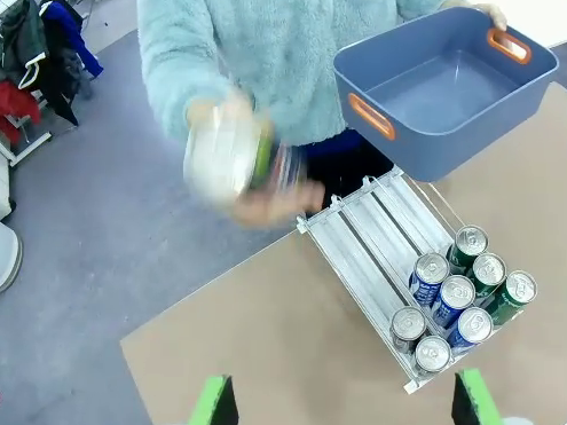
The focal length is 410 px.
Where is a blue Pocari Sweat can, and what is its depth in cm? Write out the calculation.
Location: (431, 272)
Edge pixels: (413, 271), (440, 285)
Size in the image = √((440 − 413)² + (285 − 271)²) = 30 px
Physical size ≈ 4.4 cm
Distance = focal length × physical size / size in the image = 410 × 4.4 / 30 = 60.1 cm
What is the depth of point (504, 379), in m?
0.659
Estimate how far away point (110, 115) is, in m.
2.227
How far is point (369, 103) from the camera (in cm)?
46.5
